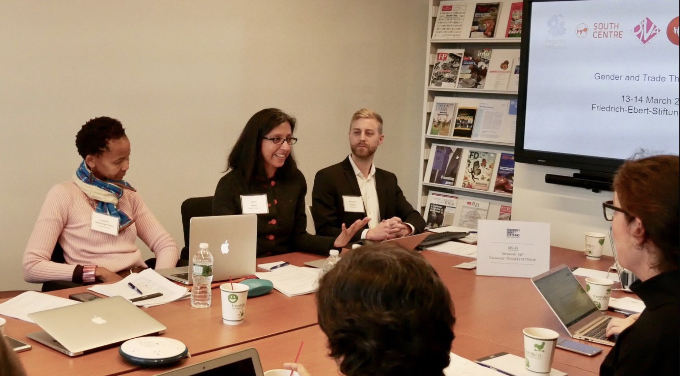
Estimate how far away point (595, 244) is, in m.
3.350
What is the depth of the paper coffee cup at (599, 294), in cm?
242.0
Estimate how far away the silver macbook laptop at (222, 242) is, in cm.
253.7
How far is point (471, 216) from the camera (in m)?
5.523
